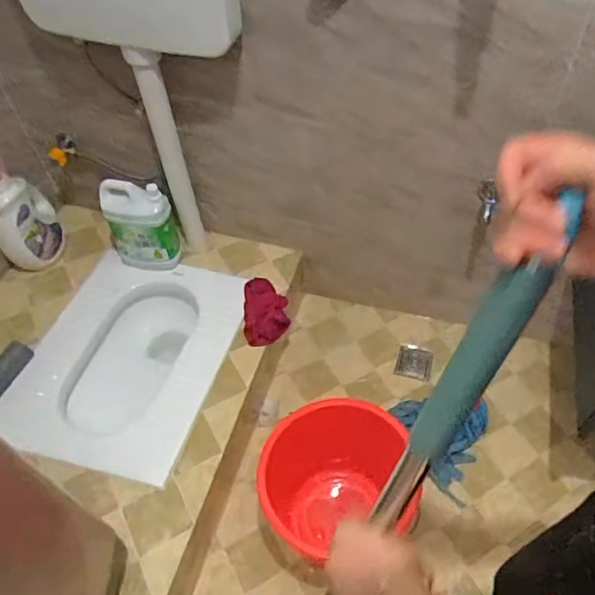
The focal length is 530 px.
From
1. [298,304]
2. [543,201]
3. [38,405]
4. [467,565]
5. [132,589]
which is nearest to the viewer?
[543,201]

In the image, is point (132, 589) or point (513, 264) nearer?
point (513, 264)

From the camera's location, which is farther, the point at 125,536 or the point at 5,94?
the point at 5,94

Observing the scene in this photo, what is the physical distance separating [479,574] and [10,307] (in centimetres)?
121.6

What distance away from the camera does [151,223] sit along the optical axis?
1281 mm

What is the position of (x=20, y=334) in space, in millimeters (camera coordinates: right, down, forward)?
(-644, 90, 1366)

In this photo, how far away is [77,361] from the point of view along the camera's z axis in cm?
127.7

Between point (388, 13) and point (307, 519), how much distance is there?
3.353ft

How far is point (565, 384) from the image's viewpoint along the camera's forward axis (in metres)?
1.216

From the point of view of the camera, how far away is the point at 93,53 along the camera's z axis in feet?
3.535

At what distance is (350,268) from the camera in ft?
4.381

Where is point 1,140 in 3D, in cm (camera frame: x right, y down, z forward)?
(-69.9, -37.7, 140.4)

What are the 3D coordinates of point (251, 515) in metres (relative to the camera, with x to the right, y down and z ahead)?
(-0.095, 0.487, 1.195)

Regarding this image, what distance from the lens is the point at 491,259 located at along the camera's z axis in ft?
4.195

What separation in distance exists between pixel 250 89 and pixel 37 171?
27.88 inches

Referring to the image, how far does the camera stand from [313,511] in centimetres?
118.1

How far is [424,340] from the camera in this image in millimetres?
1430

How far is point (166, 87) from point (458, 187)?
2.022 feet

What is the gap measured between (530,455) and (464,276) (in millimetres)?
471

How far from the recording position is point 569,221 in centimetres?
28.6

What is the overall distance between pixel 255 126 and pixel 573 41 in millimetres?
645

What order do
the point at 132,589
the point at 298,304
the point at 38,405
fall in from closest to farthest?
the point at 132,589 < the point at 38,405 < the point at 298,304

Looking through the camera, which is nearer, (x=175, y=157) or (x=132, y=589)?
(x=132, y=589)
